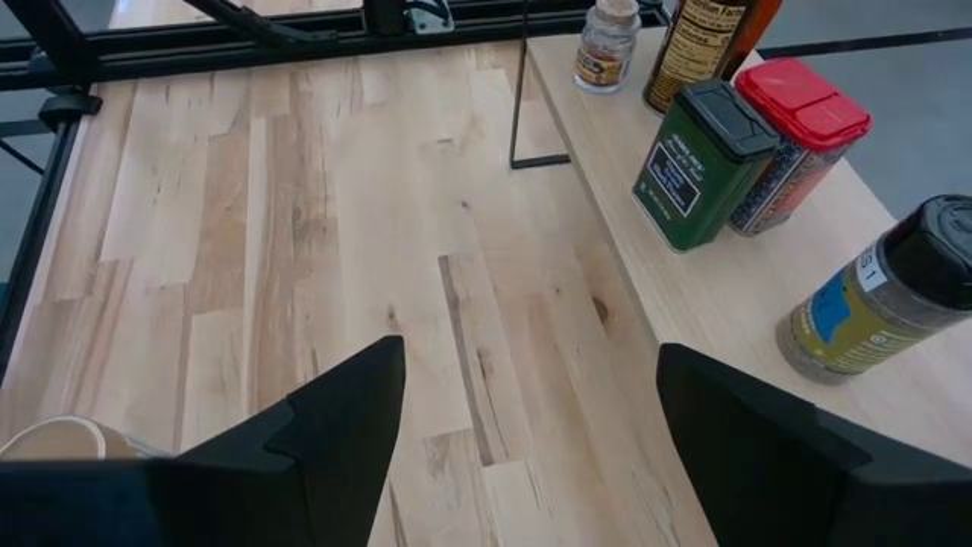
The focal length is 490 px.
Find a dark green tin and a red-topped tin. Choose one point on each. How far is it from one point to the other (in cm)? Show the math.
Dark green tin: at (717, 142), depth ≈ 24.8 cm
Red-topped tin: at (795, 98), depth ≈ 26.5 cm
Offset in the image plane ≈ 5.8 cm
Depth offset = 26.5 - 24.8 = 1.7 cm
Total distance = √(offset in the image plane² + depth offset²) = √(5.8² + 1.7²) = 6.0 cm
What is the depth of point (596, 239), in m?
0.494
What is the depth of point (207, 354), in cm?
41.4
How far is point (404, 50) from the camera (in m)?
0.642
